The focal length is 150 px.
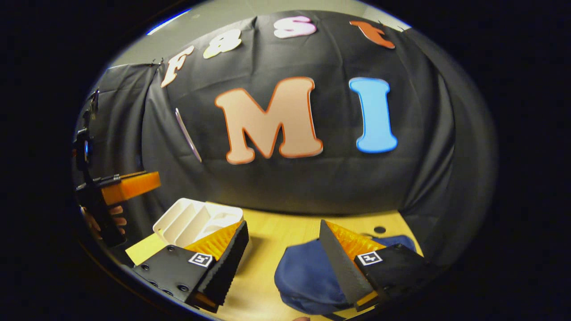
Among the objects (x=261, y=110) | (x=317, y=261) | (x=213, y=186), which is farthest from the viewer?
(x=213, y=186)

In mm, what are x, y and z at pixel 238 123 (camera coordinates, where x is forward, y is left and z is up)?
(495, 178, 177)

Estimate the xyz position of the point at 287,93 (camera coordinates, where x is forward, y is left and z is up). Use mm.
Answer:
(447, -6, 286)

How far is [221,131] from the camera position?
0.55 metres

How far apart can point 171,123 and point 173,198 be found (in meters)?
0.54

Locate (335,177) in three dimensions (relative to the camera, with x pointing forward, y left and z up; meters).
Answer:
(0.528, -0.194, -0.055)

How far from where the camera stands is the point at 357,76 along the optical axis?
404mm

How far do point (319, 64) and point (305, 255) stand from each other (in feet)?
2.58

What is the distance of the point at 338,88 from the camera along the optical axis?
435 millimetres

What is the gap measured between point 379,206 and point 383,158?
0.26 meters

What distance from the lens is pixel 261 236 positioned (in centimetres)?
53.5

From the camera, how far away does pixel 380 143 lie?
1.515 feet

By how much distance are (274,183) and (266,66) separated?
534mm

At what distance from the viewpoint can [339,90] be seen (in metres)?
0.44

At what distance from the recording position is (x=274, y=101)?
461 mm

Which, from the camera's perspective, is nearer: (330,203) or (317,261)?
(317,261)

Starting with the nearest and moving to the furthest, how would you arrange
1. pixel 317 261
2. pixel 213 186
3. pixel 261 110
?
1. pixel 317 261
2. pixel 261 110
3. pixel 213 186

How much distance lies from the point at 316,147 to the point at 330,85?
0.912 ft

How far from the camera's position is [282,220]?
63.9 cm

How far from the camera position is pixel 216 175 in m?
0.62

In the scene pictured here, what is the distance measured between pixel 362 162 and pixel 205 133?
67.7 cm

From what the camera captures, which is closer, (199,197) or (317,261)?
(317,261)
